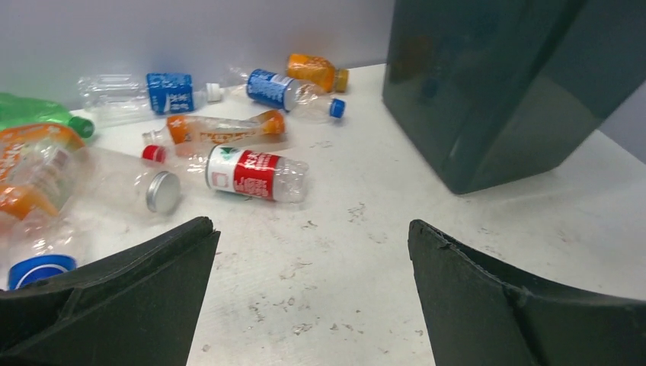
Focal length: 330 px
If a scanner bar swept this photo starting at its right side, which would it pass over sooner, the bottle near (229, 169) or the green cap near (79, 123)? the bottle
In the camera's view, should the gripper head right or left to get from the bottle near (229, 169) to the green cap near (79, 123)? left
